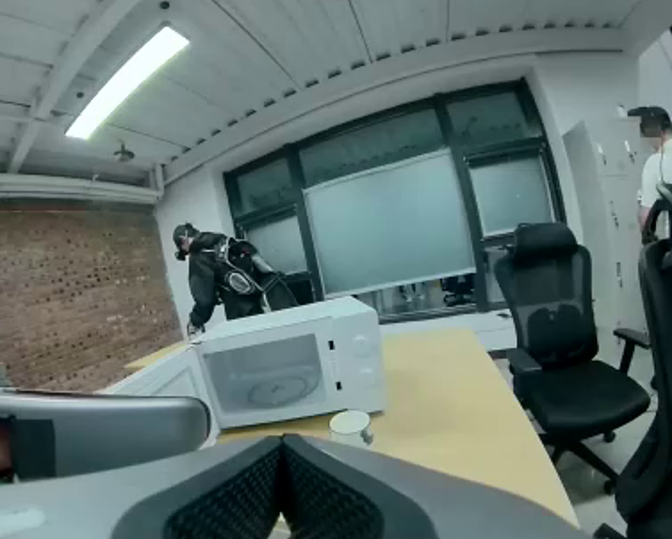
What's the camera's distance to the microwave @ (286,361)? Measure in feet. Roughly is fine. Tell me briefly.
Somewhere near 3 ft.
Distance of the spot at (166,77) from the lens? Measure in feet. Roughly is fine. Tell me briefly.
About 6 ft from the camera.
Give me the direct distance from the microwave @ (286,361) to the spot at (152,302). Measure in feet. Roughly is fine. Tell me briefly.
That's roughly 10 ft.
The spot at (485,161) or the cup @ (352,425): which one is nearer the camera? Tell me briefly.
Looks like the cup @ (352,425).
